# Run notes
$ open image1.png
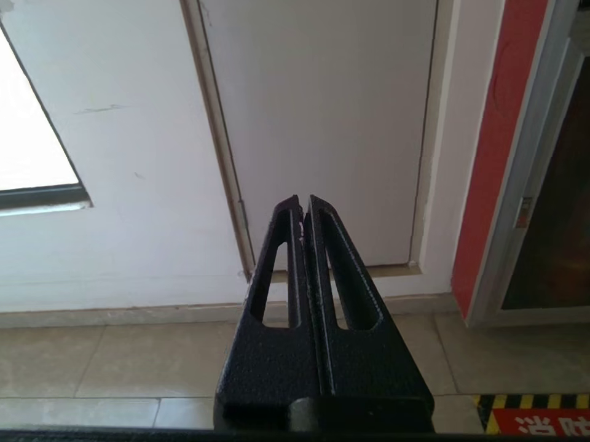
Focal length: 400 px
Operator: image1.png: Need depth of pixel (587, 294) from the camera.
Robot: 1097 millimetres
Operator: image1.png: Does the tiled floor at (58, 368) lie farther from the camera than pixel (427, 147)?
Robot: Yes
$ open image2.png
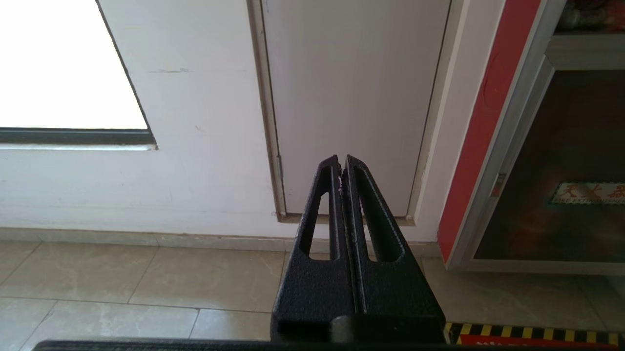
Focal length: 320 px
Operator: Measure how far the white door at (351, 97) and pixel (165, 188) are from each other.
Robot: 825 millimetres
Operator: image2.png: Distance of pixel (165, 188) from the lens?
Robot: 1292 millimetres
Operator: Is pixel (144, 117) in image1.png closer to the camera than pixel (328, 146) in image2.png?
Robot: Yes
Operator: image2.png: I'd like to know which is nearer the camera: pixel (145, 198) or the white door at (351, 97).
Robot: The white door at (351, 97)
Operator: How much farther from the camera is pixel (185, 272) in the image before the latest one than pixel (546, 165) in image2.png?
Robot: 472 millimetres
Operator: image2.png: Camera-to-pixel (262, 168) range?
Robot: 1187 millimetres
